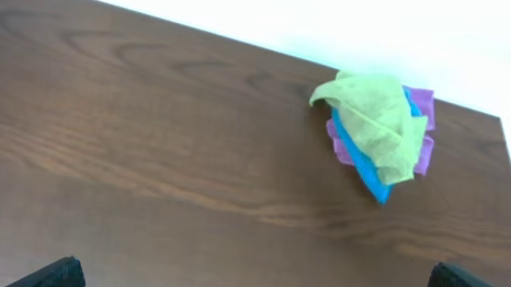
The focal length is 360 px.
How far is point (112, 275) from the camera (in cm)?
46.2
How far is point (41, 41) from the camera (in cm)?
59.7
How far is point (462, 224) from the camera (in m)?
0.621
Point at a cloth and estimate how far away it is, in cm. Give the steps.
Pixel: (366, 95)
Edge pixels: (354, 142), (404, 97)
Size in the image = sqrt((404 - 354)^2 + (142 - 97)^2) = 67 px
Actual size ≈ 11.9 cm
Distance = focal length * actual size / size in the image = 360 * 11.9 / 67 = 63.9 cm
